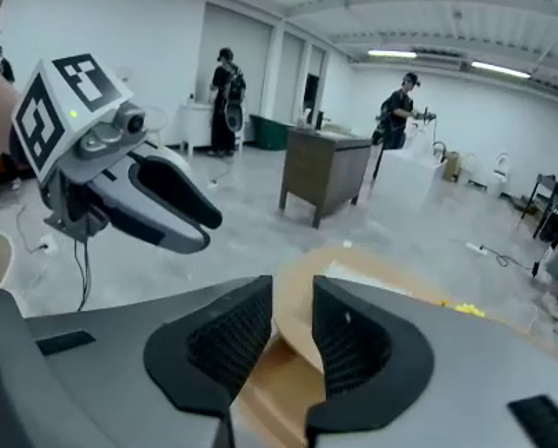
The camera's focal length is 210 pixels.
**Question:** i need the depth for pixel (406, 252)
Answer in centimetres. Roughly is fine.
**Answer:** 159 cm

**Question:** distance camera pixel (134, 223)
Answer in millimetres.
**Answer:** 145 mm

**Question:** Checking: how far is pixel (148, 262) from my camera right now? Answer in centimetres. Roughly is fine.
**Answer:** 121 cm

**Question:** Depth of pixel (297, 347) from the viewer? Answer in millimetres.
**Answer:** 483 mm

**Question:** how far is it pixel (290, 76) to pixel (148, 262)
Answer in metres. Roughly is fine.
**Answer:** 4.70 m

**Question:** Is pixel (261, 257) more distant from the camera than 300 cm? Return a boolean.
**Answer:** False

